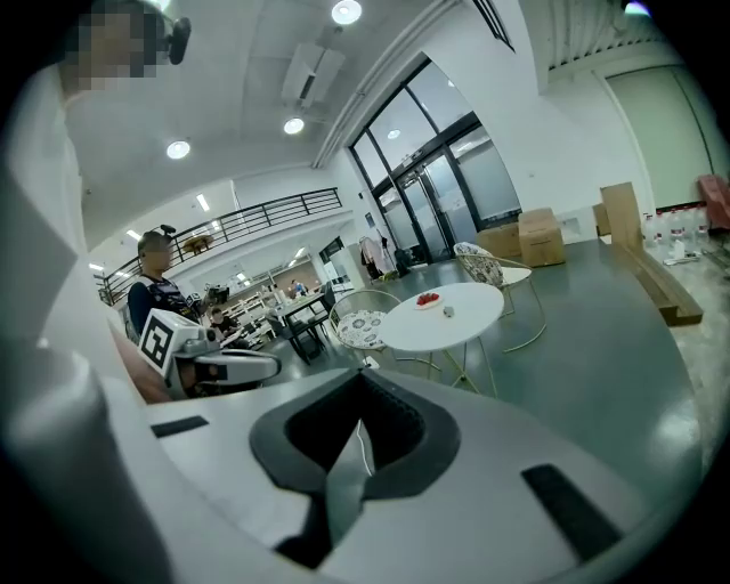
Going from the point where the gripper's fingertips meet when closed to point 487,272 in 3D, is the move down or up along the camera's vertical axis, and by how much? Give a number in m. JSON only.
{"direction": "up", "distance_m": 0.156}

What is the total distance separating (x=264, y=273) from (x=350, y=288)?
2.948 m

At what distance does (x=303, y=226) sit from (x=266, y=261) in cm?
164.4

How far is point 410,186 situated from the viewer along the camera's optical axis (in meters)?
4.038

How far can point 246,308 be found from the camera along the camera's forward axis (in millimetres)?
4268

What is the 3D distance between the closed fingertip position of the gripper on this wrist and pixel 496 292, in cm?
65.6

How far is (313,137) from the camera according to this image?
14.942ft

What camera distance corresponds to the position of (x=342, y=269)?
6.076 meters

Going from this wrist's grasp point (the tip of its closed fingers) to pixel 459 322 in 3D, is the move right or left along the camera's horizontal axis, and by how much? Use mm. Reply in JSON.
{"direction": "right", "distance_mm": 308}

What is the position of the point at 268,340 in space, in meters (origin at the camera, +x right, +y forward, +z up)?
(-2.668, 4.403, -1.458)

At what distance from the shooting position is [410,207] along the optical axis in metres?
4.316

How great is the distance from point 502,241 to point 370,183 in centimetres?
404.4

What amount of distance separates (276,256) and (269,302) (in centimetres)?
156.7

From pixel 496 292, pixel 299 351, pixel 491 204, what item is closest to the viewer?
pixel 496 292

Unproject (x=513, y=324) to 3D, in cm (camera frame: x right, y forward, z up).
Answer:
(127.2, 117.4, -30.3)

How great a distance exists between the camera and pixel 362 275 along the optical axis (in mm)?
5579

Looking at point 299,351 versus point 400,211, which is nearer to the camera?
point 299,351

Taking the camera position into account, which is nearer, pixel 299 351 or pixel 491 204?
pixel 299 351

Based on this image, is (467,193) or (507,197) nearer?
(507,197)

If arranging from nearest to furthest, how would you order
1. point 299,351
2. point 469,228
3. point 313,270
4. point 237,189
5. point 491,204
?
point 299,351
point 491,204
point 469,228
point 237,189
point 313,270

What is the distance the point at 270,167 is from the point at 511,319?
21.596 ft

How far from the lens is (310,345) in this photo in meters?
2.482

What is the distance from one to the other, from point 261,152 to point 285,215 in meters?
2.206

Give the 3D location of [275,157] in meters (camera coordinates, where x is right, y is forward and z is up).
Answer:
(-2.754, 4.299, 4.103)

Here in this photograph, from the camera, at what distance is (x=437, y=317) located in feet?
1.928

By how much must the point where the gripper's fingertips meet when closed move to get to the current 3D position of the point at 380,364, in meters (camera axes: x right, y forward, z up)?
(0.165, 1.417, -0.651)

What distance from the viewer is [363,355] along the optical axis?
74.24 inches
